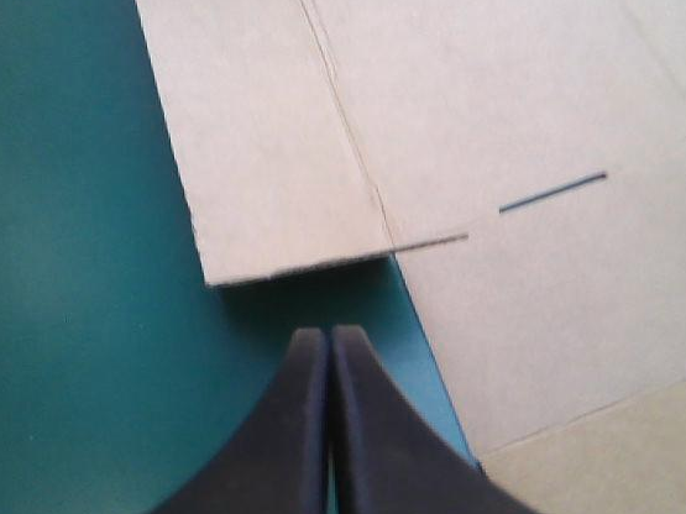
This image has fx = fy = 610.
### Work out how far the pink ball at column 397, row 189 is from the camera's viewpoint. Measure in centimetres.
I can't spot any pink ball.

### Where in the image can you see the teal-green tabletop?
column 58, row 257

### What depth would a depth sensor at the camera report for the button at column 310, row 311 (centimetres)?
I can't spot any button.

